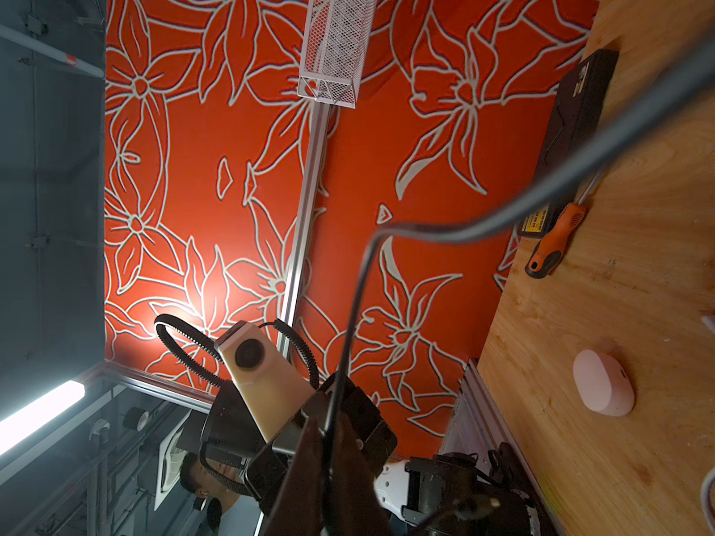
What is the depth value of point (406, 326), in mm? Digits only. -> 699
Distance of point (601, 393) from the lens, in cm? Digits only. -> 31.6
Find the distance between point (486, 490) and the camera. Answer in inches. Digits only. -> 15.2
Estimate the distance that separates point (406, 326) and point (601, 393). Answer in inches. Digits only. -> 15.9
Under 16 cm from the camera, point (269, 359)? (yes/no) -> no
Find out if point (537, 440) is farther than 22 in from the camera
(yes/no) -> no
